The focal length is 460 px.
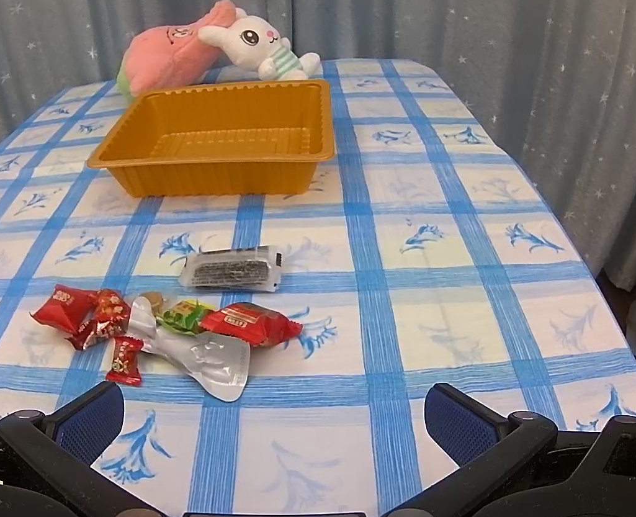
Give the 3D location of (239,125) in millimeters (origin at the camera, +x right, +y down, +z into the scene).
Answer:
(-108, -188, 626)

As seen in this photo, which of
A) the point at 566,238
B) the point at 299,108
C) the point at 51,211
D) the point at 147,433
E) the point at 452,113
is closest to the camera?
the point at 147,433

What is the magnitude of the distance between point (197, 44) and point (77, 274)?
0.456m

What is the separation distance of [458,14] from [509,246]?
0.701 metres

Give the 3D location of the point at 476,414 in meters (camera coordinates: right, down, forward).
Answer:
(0.038, 0.036, 0.101)

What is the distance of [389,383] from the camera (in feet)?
1.062

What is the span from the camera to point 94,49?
87.1 centimetres

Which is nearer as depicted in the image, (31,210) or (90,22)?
(31,210)

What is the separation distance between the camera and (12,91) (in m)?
0.915

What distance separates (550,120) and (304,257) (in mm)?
1013

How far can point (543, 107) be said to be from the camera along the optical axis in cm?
109.3

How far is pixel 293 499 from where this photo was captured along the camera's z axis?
256 millimetres

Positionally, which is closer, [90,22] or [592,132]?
[90,22]

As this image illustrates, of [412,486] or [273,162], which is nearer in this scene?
[412,486]

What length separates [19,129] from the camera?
71.8 centimetres

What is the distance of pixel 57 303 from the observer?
0.344 metres

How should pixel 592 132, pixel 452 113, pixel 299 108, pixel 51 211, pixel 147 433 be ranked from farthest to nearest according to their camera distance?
pixel 592 132 → pixel 452 113 → pixel 299 108 → pixel 51 211 → pixel 147 433

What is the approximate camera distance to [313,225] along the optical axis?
470 mm

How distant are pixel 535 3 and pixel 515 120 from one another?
1.021 ft

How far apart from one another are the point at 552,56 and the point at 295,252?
97.6cm

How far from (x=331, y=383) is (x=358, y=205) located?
22.9 centimetres

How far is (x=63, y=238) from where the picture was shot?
1.517 feet

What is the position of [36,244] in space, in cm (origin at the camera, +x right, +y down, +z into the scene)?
(-31.6, -1.8, 45.5)
